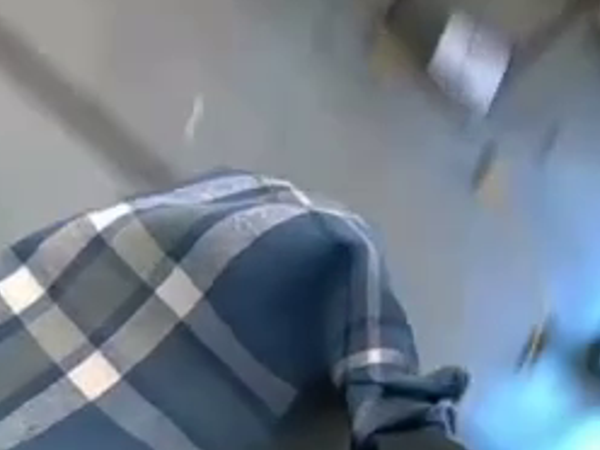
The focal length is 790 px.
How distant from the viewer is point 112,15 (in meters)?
2.167

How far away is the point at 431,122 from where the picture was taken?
3034 mm

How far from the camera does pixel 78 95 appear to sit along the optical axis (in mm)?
1932

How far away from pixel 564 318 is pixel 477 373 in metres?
0.685

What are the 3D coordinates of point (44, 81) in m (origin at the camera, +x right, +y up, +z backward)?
(-0.615, 0.343, -1.884)

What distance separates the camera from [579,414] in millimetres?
2719

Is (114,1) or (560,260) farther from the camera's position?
(560,260)

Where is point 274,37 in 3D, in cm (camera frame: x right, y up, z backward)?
(-8.8, 61.2, -263.0)

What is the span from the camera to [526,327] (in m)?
2.777

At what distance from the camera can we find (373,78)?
291.3 centimetres

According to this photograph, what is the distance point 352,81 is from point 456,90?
0.557 m

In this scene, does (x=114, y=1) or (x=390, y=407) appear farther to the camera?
(x=114, y=1)

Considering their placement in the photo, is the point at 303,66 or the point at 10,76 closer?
the point at 10,76

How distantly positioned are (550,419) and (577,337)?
1.609 feet

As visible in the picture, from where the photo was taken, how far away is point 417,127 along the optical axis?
2949 millimetres

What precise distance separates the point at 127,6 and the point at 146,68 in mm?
213

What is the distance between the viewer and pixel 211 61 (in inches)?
92.86
